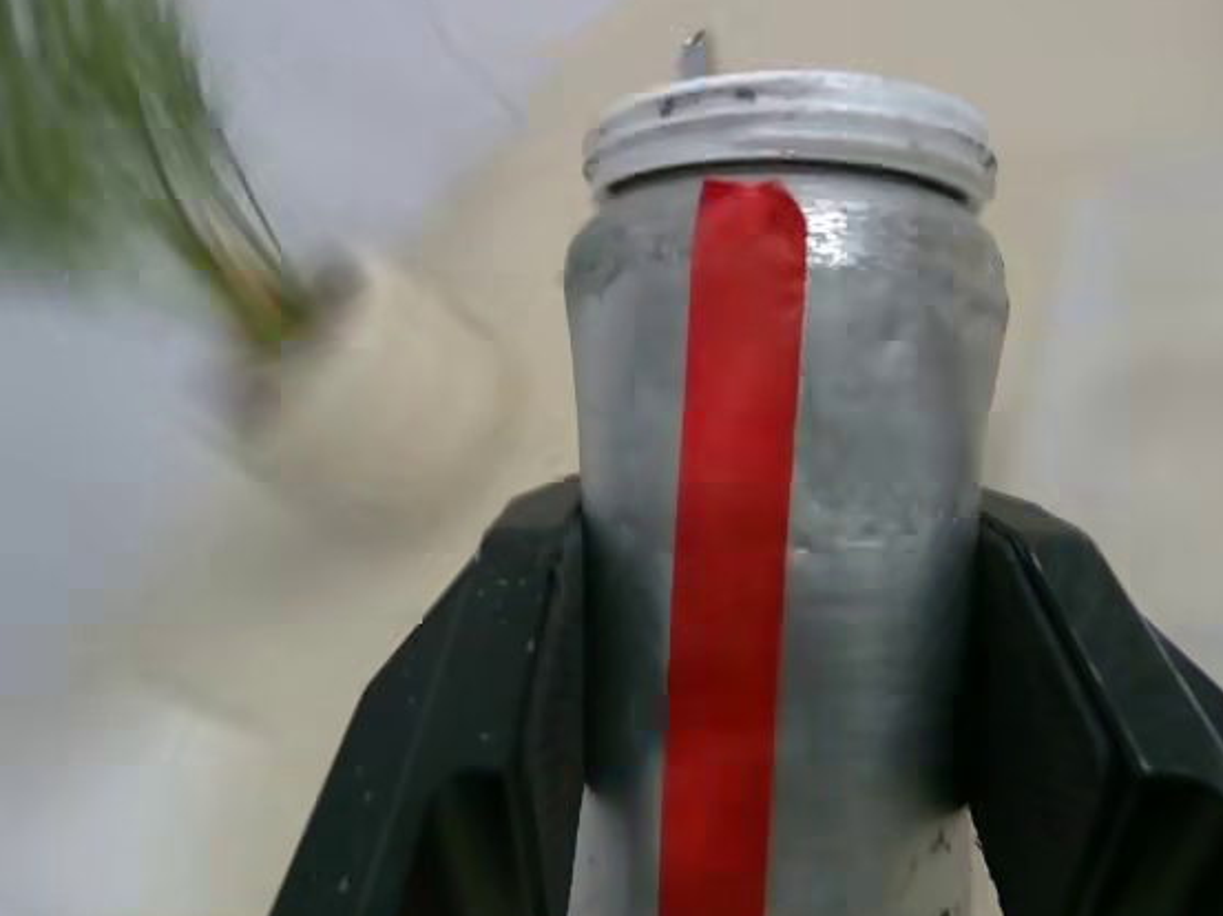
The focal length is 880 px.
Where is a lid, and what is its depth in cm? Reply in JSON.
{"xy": [757, 116], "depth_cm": 7.1}
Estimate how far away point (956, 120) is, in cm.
7.5
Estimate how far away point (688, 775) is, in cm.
7.2
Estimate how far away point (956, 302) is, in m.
0.074
